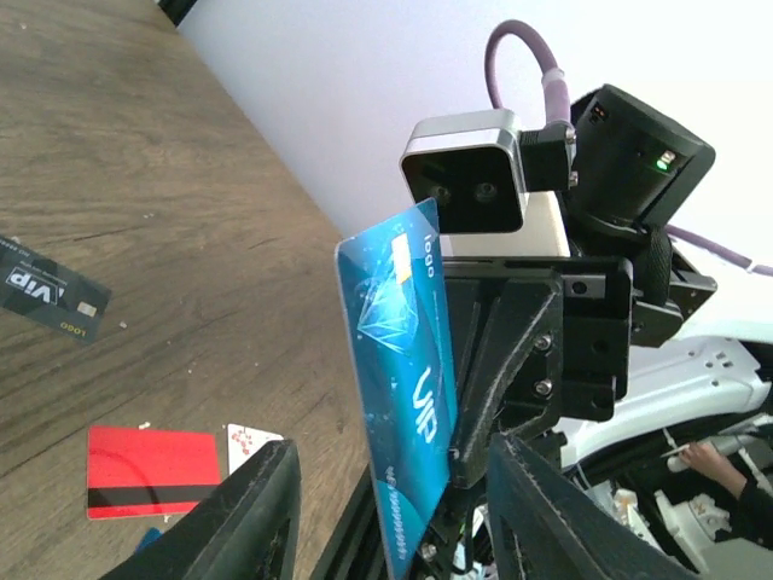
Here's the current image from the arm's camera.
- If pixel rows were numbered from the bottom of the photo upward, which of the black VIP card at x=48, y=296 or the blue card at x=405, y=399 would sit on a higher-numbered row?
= the black VIP card
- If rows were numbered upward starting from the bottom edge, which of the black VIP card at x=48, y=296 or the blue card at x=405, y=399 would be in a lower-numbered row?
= the blue card
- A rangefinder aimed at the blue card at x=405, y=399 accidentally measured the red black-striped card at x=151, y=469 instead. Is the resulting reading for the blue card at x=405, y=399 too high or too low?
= too high
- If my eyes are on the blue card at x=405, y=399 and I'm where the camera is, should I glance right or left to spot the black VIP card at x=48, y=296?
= left
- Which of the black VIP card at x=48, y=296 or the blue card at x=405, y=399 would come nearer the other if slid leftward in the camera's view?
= the blue card
